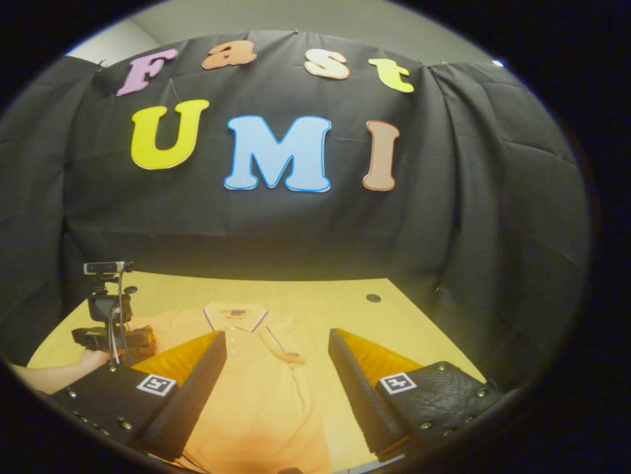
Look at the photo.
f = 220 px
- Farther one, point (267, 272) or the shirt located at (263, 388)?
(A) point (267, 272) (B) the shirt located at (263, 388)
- A
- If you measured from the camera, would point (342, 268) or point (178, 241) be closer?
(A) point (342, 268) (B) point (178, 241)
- B
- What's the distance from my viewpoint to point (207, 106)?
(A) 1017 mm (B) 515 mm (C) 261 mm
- B
